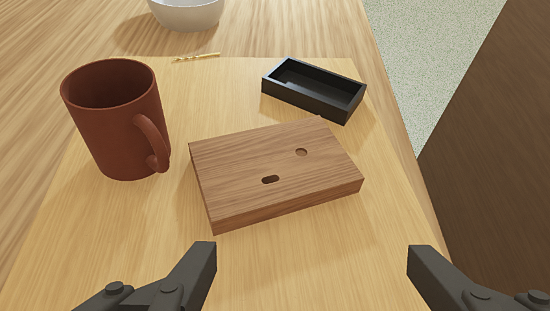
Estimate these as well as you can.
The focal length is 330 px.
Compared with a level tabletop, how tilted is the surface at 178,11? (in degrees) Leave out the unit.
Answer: 84
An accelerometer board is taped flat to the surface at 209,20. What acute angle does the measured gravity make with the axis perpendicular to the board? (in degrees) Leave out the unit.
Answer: 70
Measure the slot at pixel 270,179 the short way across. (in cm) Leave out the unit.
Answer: 0.8
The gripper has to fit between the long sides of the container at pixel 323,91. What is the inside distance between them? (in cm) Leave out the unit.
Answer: 5.4
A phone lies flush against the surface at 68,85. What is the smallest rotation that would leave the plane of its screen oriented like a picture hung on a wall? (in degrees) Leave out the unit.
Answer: 0
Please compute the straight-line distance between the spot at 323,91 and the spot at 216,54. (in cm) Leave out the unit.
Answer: 16.2
